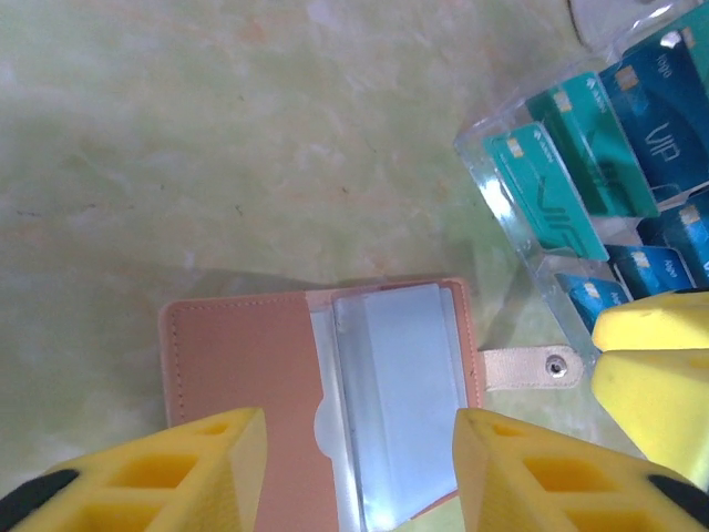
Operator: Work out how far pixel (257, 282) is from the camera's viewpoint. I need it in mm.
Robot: 172 mm.
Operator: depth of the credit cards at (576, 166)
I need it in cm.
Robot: 25.0 cm.
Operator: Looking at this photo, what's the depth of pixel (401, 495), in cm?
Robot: 18.6 cm.
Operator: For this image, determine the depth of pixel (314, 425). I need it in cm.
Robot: 17.2 cm.
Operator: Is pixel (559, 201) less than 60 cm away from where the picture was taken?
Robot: Yes.
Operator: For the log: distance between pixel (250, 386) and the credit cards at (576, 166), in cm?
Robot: 21.5 cm.
